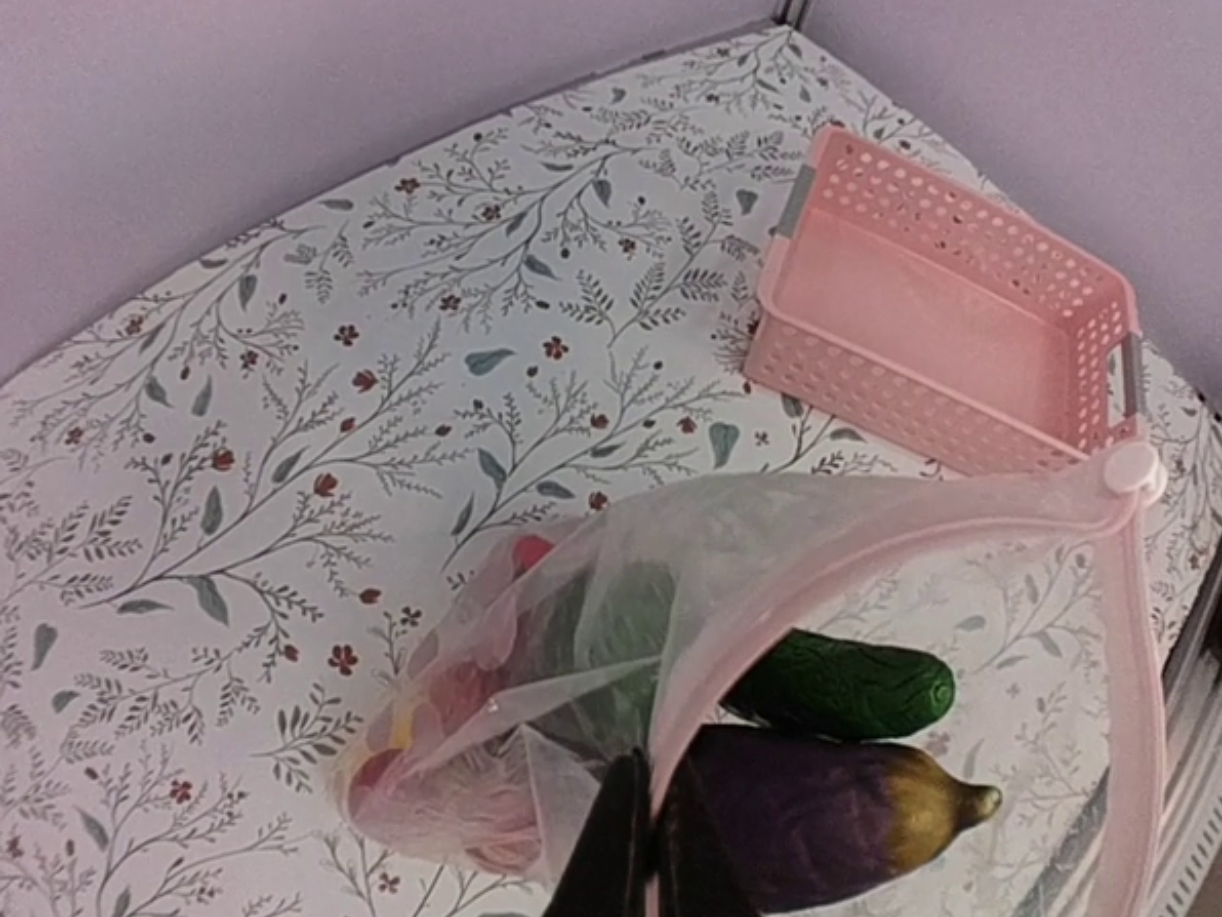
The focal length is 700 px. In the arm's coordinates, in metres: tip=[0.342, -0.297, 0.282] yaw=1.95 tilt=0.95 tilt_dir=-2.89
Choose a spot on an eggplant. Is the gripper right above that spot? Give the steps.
Eggplant: pixel (823, 821)
Where the gripper would land: (561, 773)
Error right in the picture ≈ 0.067 m
Error up in the picture ≈ -0.016 m
Picture right, in the arm's axes = (cos(yaw), sin(yaw)) = (cos(1.95), sin(1.95)) = (-0.370, 0.929)
Picture up, in the arm's axes = (-sin(yaw), cos(yaw)) = (-0.929, -0.370)
Move = error right × picture right + error up × picture up = 0.067 × (-0.370, 0.929) + (-0.016) × (-0.929, -0.370) = (-0.010, 0.068) m
Goal = tip + move = (0.342, -0.297) + (-0.010, 0.068) = (0.332, -0.229) m
Distance to move = √((-0.010)² + 0.068²) = 0.069 m
Lined up (within 0.02 m)? 0.069 ≥ 0.02, so no
